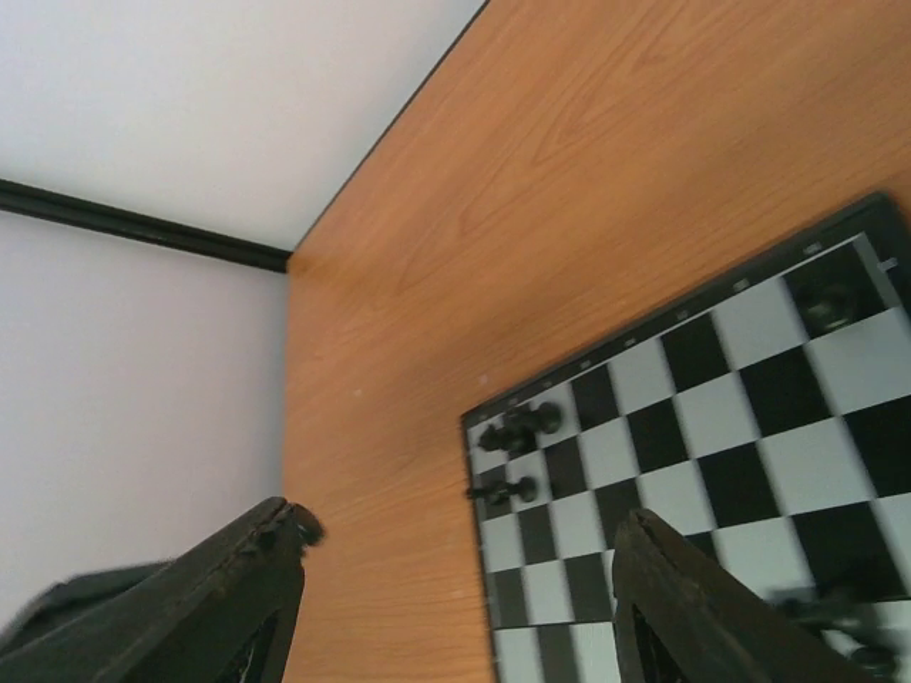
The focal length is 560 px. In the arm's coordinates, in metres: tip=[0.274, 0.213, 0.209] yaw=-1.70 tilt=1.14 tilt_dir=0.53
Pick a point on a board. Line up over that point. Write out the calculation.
Board: at (748, 423)
Spot straight below the gripper: (875, 523)
Gap right in the picture: about -0.039 m
Gap up in the picture: about 0.041 m
Picture right, in the arm's axes = (cos(yaw), sin(yaw)) = (cos(-1.70), sin(-1.70)) = (-0.129, -0.992)
Picture up, in the arm's axes = (-sin(yaw), cos(yaw)) = (0.992, -0.129)
Move = gap right * picture right + gap up * picture up = -0.039 * (-0.129, -0.992) + 0.041 * (0.992, -0.129) = (0.046, 0.033) m
Goal = tip + move = (0.274, 0.213) + (0.046, 0.033) = (0.320, 0.246) m
Distance to move = sqrt(0.046^2 + 0.033^2) = 0.057 m
Lined up before the move (within 0.02 m)? 0.057 >= 0.02, so no
